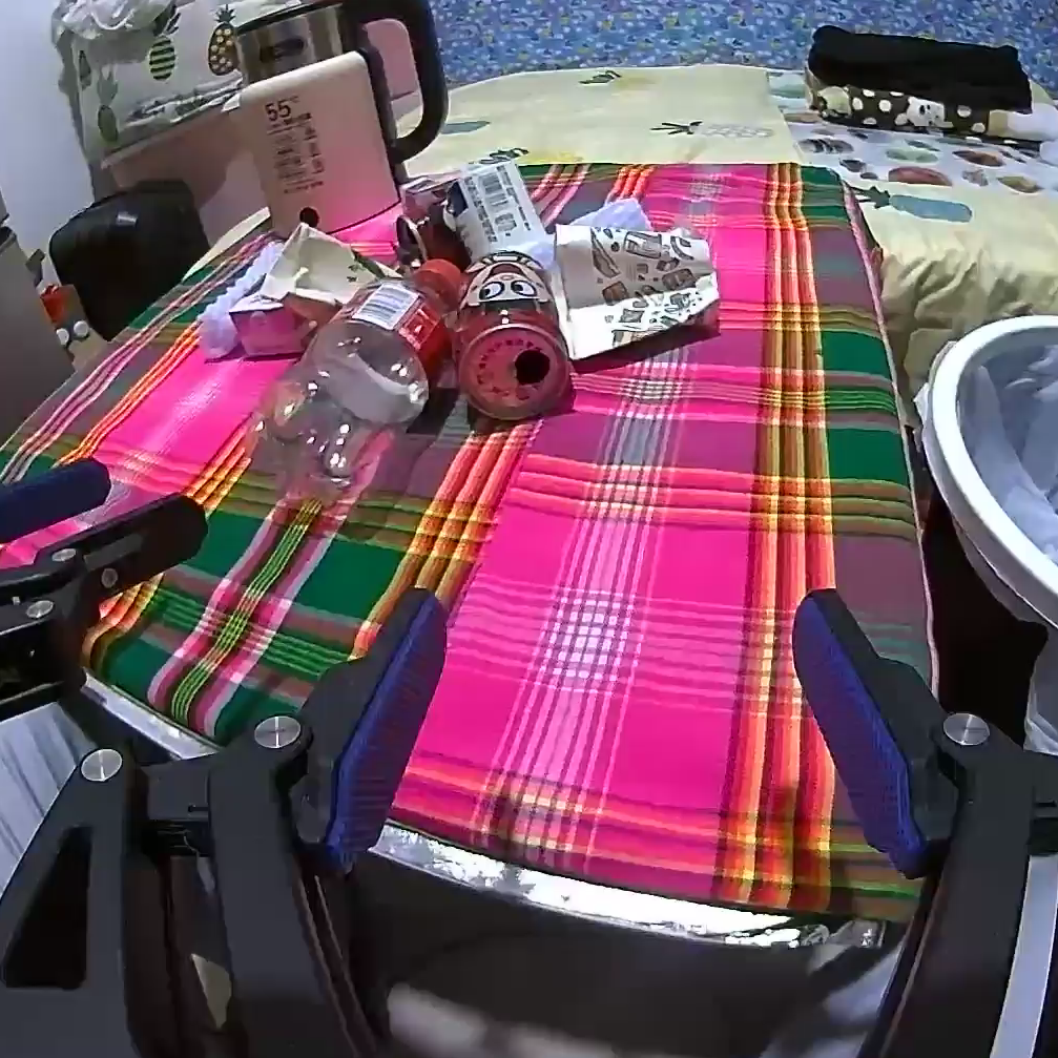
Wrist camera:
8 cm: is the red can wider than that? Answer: No
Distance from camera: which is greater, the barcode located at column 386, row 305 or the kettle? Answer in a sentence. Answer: My answer is the kettle.
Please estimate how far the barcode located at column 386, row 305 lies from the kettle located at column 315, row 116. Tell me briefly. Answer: Looks like 33.4 cm.
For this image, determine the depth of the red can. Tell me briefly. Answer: 27.5 cm from the camera.
